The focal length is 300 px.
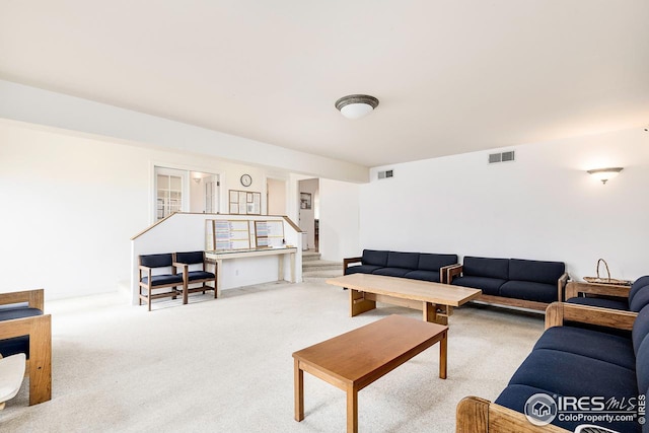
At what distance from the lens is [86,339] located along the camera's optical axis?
10.4 feet

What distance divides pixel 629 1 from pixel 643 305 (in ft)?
6.22

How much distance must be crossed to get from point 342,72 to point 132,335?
3475 millimetres

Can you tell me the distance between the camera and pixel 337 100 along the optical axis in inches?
118

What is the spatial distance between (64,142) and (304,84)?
4710 mm

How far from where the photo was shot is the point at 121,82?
8.65ft

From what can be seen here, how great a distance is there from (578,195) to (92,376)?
5.82m

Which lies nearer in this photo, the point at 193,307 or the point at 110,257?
the point at 193,307

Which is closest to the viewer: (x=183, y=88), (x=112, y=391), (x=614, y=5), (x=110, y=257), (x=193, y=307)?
(x=614, y=5)

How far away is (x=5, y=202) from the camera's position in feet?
14.5

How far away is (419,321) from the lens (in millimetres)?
2555

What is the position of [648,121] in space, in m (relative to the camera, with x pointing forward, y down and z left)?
(3.51, -1.12, -3.80)

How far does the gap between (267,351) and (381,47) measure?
9.11ft

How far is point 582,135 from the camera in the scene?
4055 millimetres

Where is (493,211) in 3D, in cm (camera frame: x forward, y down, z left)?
(483, -8, -272)

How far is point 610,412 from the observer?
1.25 meters

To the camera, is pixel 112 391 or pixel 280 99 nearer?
pixel 112 391

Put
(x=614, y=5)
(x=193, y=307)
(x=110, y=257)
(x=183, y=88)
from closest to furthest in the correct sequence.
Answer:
(x=614, y=5), (x=183, y=88), (x=193, y=307), (x=110, y=257)

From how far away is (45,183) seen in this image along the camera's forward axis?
15.5 ft

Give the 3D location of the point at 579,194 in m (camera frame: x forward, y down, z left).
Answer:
(4.09, -0.30, -3.48)

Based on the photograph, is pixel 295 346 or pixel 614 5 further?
pixel 295 346

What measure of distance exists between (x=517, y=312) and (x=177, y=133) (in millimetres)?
5151

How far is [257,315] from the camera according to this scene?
397 cm
